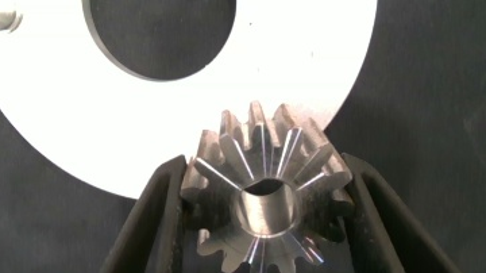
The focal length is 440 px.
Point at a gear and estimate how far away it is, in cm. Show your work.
Location: (266, 176)
Opposite edges: (188, 167), (340, 216)
Size in the image = √((340 - 188)² + (216 - 167)²) = 160 px
Real size ≈ 3.9 cm
Depth = focal length × real size / size in the image = 440 × 3.9 / 160 = 10.7 cm
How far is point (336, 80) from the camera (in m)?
0.14
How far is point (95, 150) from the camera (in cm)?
15.8
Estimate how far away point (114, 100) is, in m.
0.15
